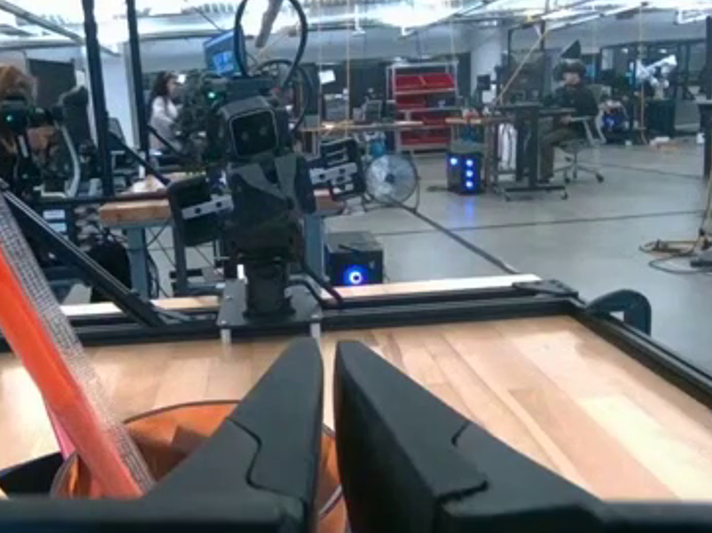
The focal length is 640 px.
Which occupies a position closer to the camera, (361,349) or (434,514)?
(434,514)

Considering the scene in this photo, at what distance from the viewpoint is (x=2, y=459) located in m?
0.51

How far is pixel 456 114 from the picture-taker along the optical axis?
532.6cm

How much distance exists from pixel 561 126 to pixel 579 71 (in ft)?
1.46

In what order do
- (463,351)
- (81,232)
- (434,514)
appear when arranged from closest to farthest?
(434,514) → (463,351) → (81,232)

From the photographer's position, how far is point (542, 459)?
0.52 meters

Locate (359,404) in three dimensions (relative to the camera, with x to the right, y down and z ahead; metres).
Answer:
(0.000, 0.019, 0.087)

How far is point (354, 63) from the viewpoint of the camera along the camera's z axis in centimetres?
509.4

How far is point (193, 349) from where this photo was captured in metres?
0.77

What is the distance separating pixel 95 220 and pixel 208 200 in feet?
4.98

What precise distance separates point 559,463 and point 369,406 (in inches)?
18.76

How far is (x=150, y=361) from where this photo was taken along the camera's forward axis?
0.72 metres

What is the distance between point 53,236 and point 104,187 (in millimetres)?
1487

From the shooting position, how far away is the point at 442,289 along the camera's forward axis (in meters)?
0.90

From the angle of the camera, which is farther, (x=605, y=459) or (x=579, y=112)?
(x=579, y=112)

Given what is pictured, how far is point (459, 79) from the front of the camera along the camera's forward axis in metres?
5.34

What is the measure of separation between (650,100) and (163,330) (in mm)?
5588

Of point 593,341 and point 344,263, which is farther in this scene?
point 344,263

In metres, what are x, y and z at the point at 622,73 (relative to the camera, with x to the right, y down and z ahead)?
(2.150, -1.578, 5.472)

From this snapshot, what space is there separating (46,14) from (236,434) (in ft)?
17.01

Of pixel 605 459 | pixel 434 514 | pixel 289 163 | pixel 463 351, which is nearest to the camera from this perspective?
pixel 434 514

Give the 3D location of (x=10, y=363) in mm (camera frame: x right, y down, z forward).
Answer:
(-419, 118, 717)

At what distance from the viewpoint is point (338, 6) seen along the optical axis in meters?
4.91
